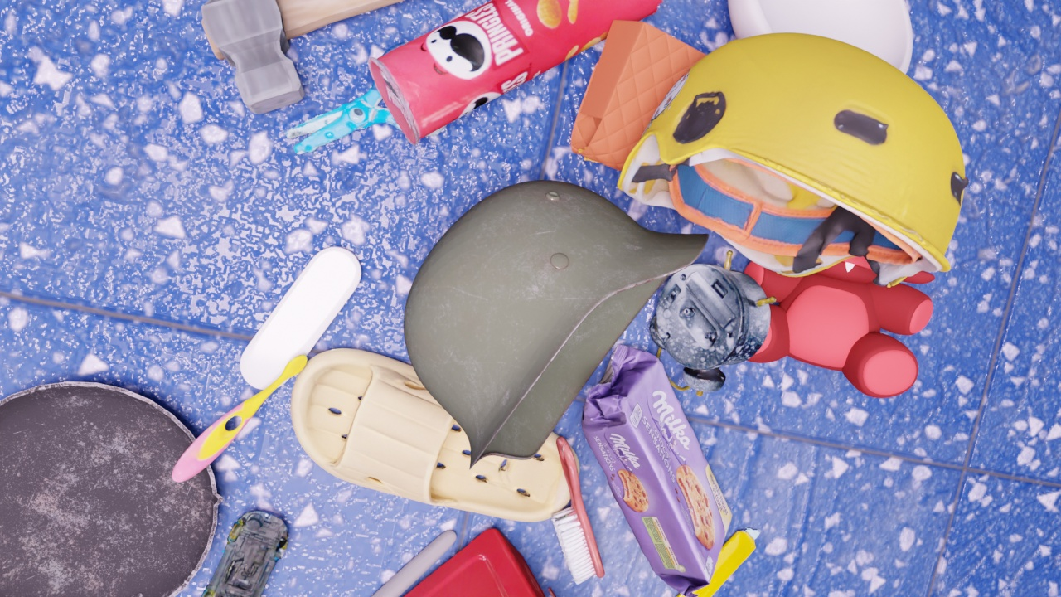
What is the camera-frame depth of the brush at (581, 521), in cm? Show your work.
Opposite edges: (557, 437), (590, 577)
Physical size parallel to the image plane ~ 12.2 cm
Size in the image = sqrt((590 - 557)**2 + (577 - 437)**2) = 144 px
Focal length ~ 760 px
Depth = focal length * physical size / size in the image = 760 * 12.2 / 144 = 64.4 cm
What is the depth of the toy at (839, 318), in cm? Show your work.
Opposite edges: (746, 271), (927, 324)
Physical size parallel to the image plane ~ 16.5 cm
Size in the image = sqrt((927 - 746)**2 + (324 - 271)**2) = 189 px
Depth = focal length * physical size / size in the image = 760 * 16.5 / 189 = 66.3 cm
